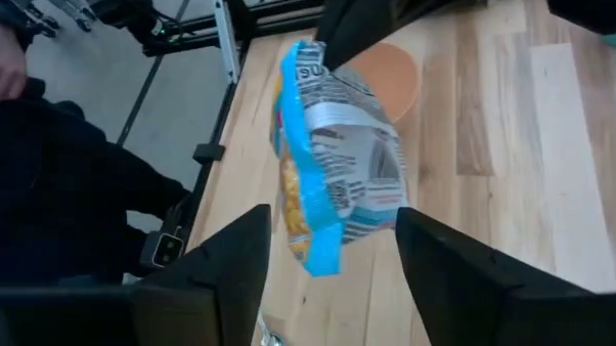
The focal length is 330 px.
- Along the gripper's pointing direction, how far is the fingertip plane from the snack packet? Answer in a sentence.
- I'd say 0.031m.
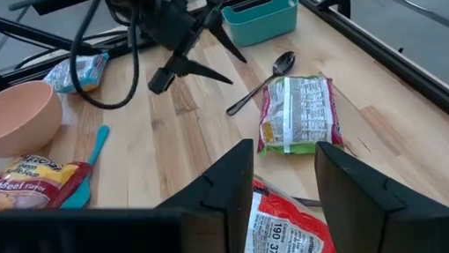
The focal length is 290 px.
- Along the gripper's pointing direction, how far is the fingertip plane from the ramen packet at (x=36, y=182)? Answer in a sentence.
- I'd say 0.220m.
